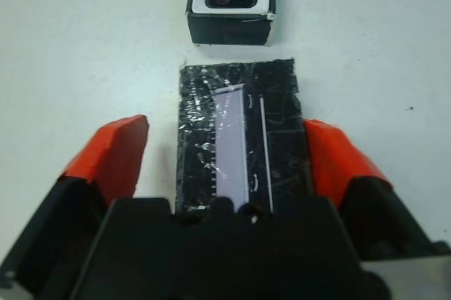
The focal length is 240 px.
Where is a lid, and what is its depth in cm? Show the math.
Position in the image: (241, 136)
Opposite edges: (178, 135), (304, 135)
Size in the image = 304 - 178 = 126 px
Physical size: about 5.7 cm
Distance from the camera = focal length * physical size / size in the image = 240 * 5.7 / 126 = 10.9 cm
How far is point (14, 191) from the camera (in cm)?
14.9
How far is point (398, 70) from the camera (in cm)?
14.2
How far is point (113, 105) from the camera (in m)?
0.159
